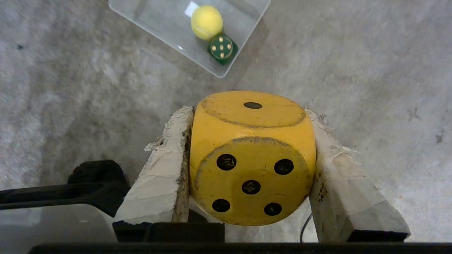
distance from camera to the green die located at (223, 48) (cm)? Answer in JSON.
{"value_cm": 45.9}
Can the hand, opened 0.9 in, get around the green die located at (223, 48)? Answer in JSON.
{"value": false}
